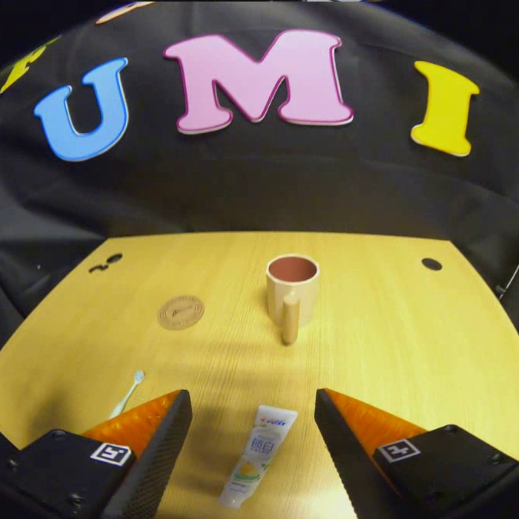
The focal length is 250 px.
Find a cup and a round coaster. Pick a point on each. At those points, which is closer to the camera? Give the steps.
Cup: at (291, 288), depth ≈ 32.5 cm
Round coaster: at (180, 311), depth ≈ 43.3 cm
Depths: 32.5 < 43.3
Closer: cup
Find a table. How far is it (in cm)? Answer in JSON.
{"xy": [410, 370], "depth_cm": 26.9}
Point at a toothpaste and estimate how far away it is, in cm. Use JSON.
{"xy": [257, 457], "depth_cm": 21.1}
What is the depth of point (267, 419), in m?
0.253
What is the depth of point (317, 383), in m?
0.285
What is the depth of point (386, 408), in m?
0.233
